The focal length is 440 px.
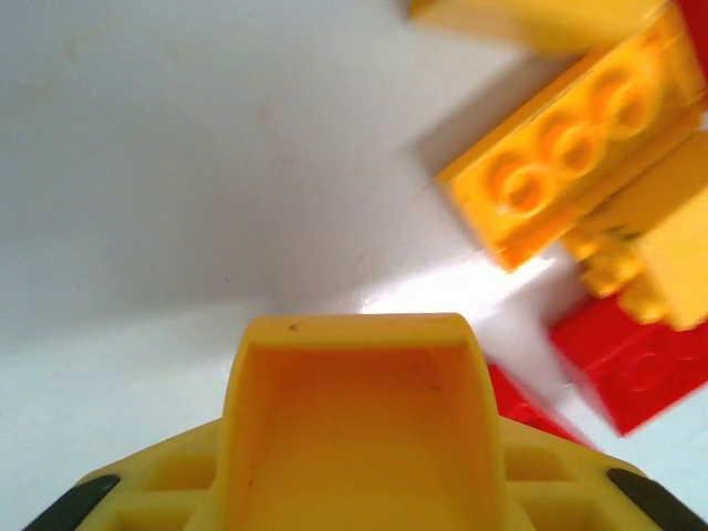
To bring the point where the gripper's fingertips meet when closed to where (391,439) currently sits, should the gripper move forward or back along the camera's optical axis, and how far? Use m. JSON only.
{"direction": "back", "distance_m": 0.033}

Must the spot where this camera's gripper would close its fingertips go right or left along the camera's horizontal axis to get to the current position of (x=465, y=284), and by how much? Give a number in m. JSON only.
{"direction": "right", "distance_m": 0.031}

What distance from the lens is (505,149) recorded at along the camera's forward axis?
0.11 meters

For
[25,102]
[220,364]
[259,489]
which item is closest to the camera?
[259,489]

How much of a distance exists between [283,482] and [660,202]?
10.0 centimetres

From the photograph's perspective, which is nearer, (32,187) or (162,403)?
(32,187)

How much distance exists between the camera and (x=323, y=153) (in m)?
0.11

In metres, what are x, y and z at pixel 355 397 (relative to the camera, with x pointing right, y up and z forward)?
(0.000, -0.020, 0.067)

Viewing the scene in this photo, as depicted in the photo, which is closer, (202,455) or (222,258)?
(202,455)

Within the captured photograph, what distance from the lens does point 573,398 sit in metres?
0.15

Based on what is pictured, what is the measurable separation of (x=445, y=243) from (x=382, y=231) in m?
0.02

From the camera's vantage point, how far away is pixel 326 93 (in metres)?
0.10

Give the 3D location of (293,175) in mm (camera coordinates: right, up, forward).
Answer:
(-15, 23, 111)

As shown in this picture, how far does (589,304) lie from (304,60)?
0.366 feet

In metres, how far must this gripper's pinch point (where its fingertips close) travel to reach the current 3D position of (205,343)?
0.05

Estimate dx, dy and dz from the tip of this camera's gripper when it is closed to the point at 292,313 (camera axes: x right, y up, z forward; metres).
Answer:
(-0.019, 0.021, 0.030)

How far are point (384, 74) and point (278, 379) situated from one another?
0.253 feet

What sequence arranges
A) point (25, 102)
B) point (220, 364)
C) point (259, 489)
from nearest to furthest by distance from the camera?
point (259, 489) < point (25, 102) < point (220, 364)

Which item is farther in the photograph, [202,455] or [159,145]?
[159,145]

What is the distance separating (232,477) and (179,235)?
0.07m

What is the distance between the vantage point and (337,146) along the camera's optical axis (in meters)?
0.11

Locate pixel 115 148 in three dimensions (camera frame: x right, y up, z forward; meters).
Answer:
(-0.056, 0.027, 0.102)

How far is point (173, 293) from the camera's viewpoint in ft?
0.38

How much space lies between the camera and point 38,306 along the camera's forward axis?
0.366ft

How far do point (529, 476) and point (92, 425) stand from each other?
12.1cm

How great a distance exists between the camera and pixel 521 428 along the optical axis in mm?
75

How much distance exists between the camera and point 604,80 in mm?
103
